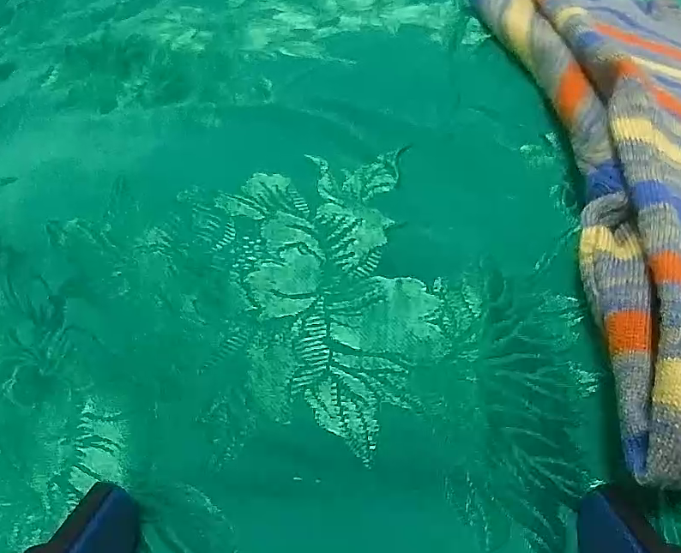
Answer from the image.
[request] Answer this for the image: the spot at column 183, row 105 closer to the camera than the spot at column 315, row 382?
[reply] no
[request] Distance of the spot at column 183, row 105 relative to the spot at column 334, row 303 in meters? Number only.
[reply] 0.140
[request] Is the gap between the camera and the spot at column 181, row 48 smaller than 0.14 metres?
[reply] no
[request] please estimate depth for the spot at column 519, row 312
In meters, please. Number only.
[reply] 0.140
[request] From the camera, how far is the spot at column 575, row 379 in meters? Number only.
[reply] 0.125
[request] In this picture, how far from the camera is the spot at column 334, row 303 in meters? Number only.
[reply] 0.147
